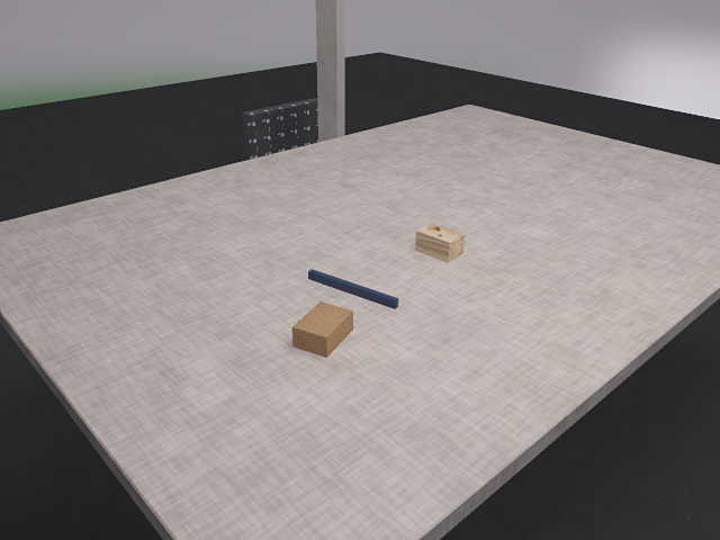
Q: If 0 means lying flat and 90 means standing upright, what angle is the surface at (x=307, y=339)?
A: 89°
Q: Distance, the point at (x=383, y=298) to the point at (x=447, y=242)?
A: 17.5 centimetres
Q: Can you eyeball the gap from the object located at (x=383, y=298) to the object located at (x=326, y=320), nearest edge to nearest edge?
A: 7.8 centimetres
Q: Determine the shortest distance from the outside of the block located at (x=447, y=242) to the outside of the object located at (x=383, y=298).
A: 16.3 centimetres
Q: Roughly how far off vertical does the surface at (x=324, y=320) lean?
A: 90°
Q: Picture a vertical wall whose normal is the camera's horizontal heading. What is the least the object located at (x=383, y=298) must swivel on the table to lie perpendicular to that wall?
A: 57°
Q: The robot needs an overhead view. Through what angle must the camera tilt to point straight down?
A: 61°
